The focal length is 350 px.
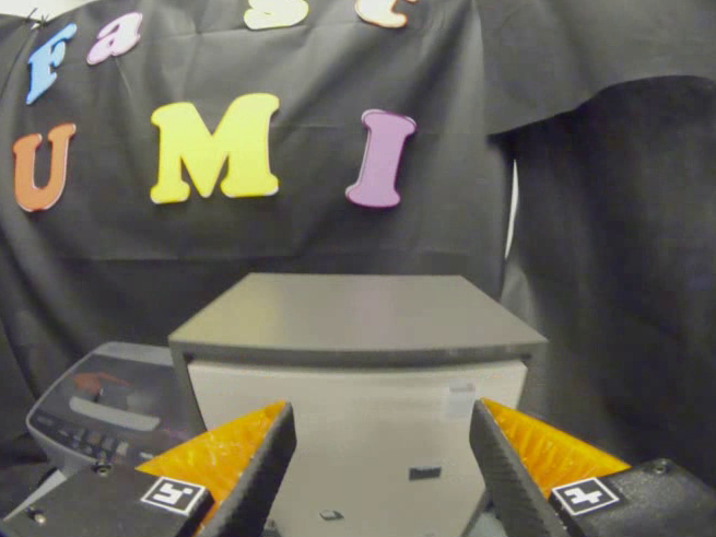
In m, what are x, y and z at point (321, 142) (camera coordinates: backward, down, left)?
(-0.807, -0.350, 0.093)

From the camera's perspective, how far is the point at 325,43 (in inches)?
28.35

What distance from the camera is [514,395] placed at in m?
0.296

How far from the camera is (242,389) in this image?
290 mm

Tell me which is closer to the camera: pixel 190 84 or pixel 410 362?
pixel 410 362

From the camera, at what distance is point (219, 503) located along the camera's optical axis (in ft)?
0.230

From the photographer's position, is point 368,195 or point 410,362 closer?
point 410,362

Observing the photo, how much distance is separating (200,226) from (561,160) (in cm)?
89.8

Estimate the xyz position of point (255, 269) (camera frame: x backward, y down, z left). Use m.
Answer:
(-0.899, 0.003, 0.270)

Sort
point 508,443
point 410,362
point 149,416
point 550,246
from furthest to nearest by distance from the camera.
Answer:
point 550,246
point 149,416
point 410,362
point 508,443

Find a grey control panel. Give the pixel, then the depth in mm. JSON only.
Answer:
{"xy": [113, 412], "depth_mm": 565}

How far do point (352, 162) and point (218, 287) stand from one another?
512 millimetres

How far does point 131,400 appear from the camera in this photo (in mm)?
575

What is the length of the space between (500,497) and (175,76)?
3.534 ft

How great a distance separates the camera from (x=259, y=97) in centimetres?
75.8

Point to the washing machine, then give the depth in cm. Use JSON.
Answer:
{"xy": [356, 462], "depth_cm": 31.0}

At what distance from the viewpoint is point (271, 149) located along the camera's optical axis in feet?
2.632

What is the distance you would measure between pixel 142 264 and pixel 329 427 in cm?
82.8

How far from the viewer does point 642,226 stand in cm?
49.3
